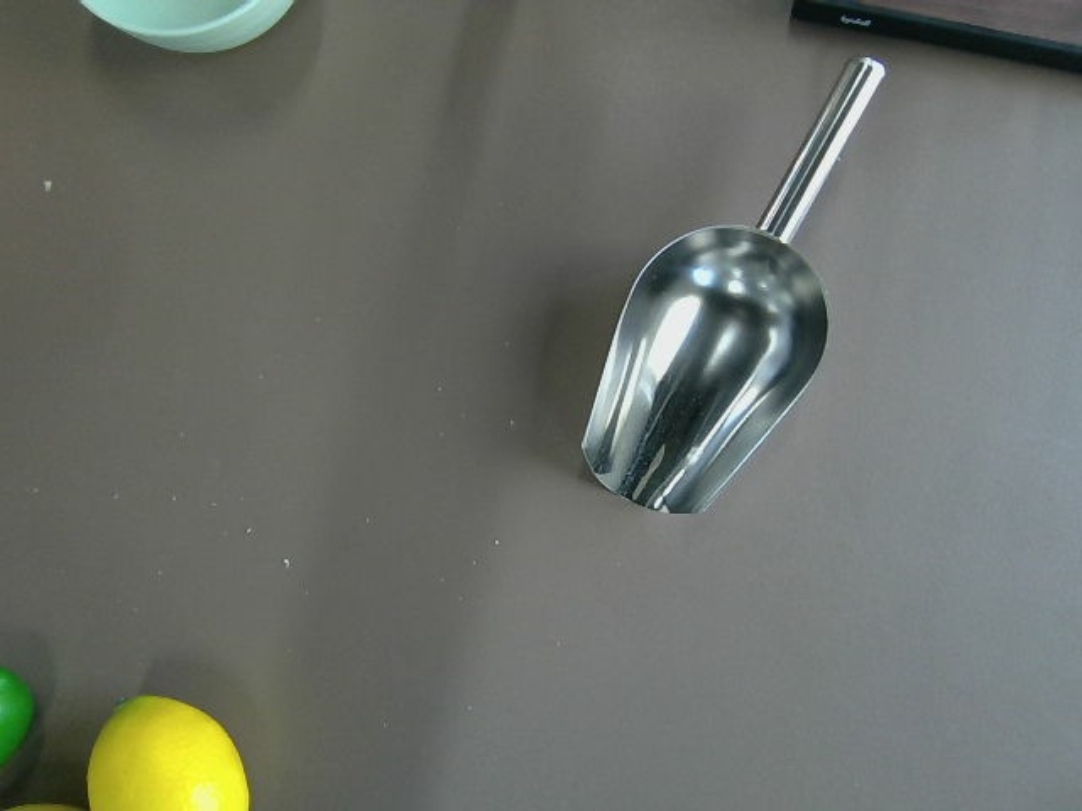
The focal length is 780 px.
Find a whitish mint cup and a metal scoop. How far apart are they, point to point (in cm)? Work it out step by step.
Whitish mint cup: pixel (196, 26), depth ~ 39.1 cm
Metal scoop: pixel (719, 342), depth ~ 39.2 cm
Gap in the image plane ~ 30.6 cm
Depth gap = 39.2 - 39.1 = 0.1 cm
Straight-line distance = sqrt(gap in the image plane**2 + depth gap**2) = sqrt(30.6**2 + 0.1**2) = 30.6 cm
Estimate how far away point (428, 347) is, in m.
0.425
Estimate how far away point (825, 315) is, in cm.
36.7
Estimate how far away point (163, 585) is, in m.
0.424
